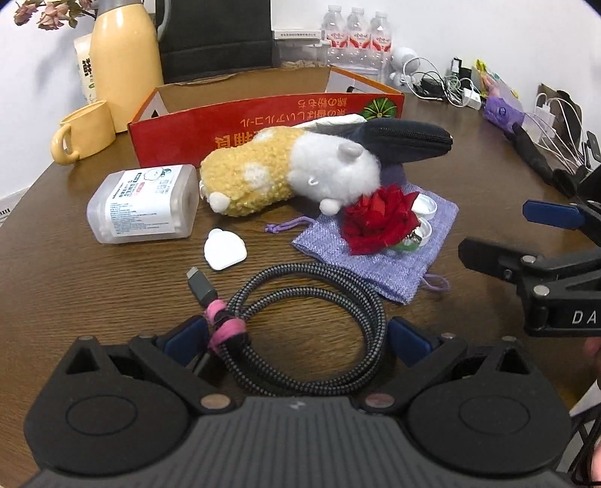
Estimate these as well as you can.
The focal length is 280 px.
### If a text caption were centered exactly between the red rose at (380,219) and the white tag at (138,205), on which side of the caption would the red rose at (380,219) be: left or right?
right

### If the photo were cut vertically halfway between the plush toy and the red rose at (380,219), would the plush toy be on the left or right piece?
left

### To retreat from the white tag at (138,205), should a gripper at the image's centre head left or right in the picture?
right

